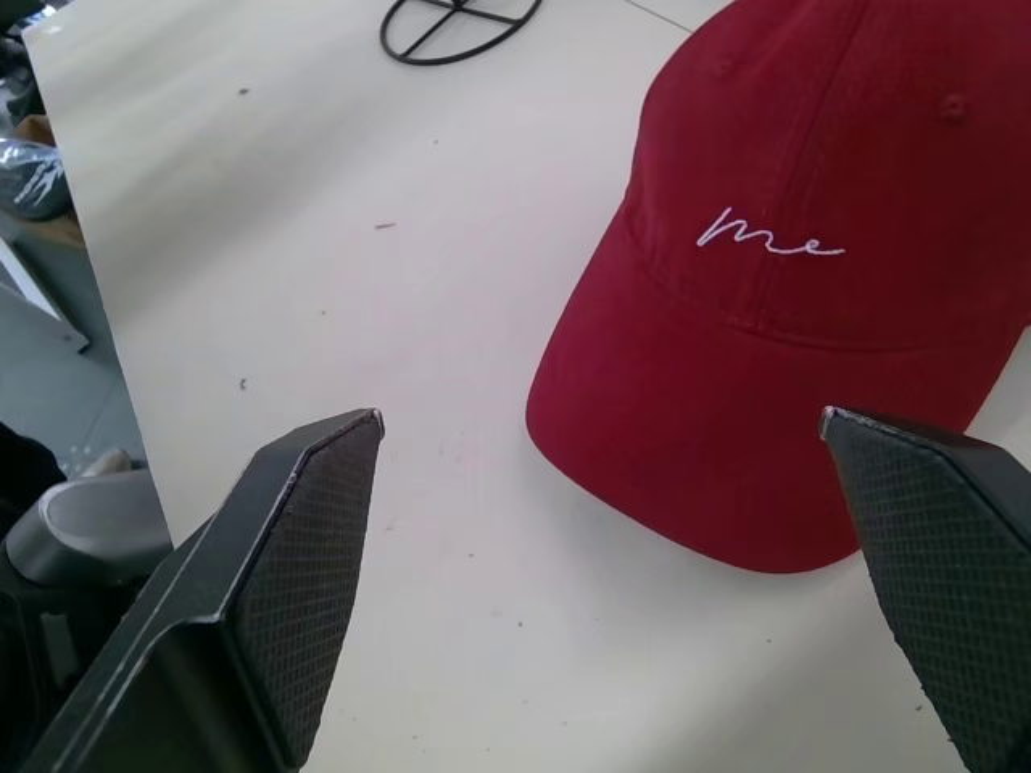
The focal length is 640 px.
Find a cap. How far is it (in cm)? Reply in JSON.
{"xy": [804, 305], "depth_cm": 18.4}
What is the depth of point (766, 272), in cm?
18.4
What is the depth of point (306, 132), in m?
0.42
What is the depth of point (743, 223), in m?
0.18
